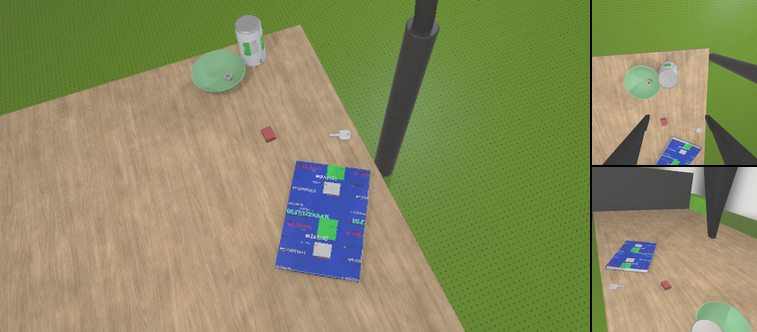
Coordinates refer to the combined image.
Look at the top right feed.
In three-dimensional space, how far apart are point <737, 139> and the book at pixel <678, 153>? Roughly is fine. Spell it out. -> one thousand four hundred forty-nine millimetres
please estimate depth for the block at pixel <663, 121>
Roughly is fine. Spell it out. -> five hundred twenty-eight millimetres
Tell which is farther away: the book at pixel <678, 153> or the nut at pixel <649, 83>. -> the book
How far back is the key at pixel <698, 130> relative to the bowl at pixel <640, 83>, as seen by the camera? Roughly is fine. Spell it out. -> ninety-seven millimetres
